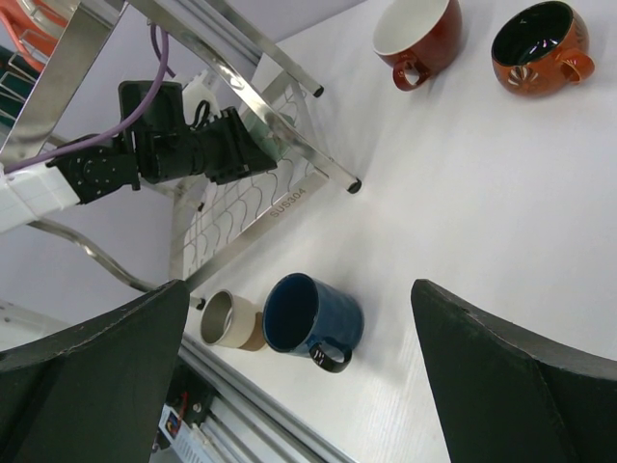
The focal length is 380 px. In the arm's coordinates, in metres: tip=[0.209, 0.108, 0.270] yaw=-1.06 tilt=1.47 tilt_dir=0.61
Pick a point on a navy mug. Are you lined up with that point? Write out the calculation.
Navy mug: at (331, 332)
Where the gripper would land if lowered vertically: (517, 382)
Error right in the image ≈ -0.154 m
Error up in the image ≈ 0.063 m
Image right, in the arm's axes = (cos(yaw), sin(yaw)) = (cos(-1.06), sin(-1.06)) = (0.489, -0.872)
Image up, in the arm's axes = (-sin(yaw), cos(yaw)) = (0.872, 0.489)
Move = error right × image right + error up × image up = -0.154 × (0.489, -0.872) + 0.063 × (0.872, 0.489) = (-0.020, 0.165) m
Goal = tip + move = (0.209, 0.108) + (-0.020, 0.165) = (0.189, 0.273) m
Distance to move = √((-0.020)² + 0.165²) = 0.166 m
Lined up (within 0.02 m)? 0.166 ≥ 0.02, so no
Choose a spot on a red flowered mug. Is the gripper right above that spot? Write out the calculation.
Red flowered mug: at (434, 40)
Where the gripper would land if lowered vertically: (517, 382)
Error right in the image ≈ 0.033 m (as if seen from straight overhead; perspective puts the point's pixel left of the landing spot)
Error up in the image ≈ 0.371 m
Image right, in the arm's axes = (cos(yaw), sin(yaw)) = (cos(-1.06), sin(-1.06)) = (0.489, -0.872)
Image up, in the arm's axes = (-sin(yaw), cos(yaw)) = (0.872, 0.489)
Move = error right × image right + error up × image up = 0.033 × (0.489, -0.872) + 0.371 × (0.872, 0.489) = (0.340, 0.153) m
Goal = tip + move = (0.209, 0.108) + (0.340, 0.153) = (0.549, 0.261) m
Distance to move = √(0.340² + 0.153²) = 0.373 m
Lined up (within 0.02 m)? 0.373 ≥ 0.02, so no
